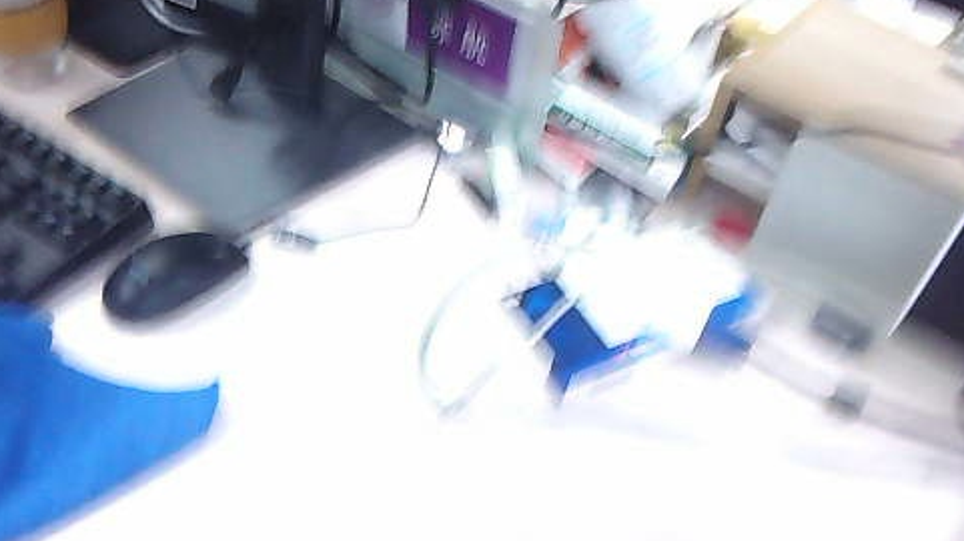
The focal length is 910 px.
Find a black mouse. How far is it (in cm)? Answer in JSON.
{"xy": [181, 267], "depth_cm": 65.4}
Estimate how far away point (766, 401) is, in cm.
66.0
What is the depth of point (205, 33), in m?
0.906
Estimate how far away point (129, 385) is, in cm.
60.5
